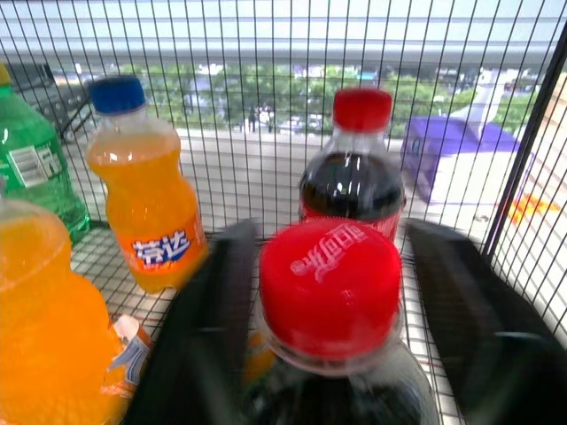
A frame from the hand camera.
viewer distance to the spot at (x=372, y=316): 2.6 inches.
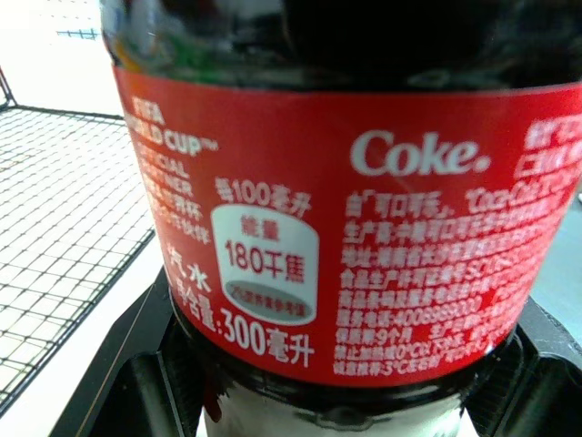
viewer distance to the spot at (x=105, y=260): 8.1 inches.
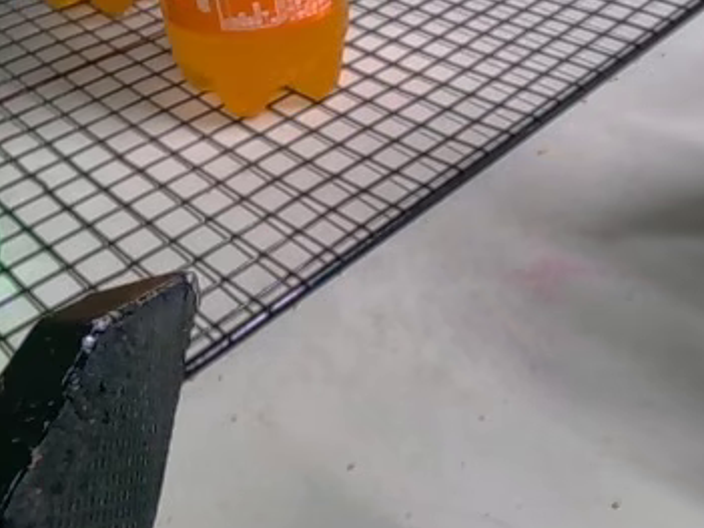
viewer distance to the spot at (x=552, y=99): 10.1 inches.
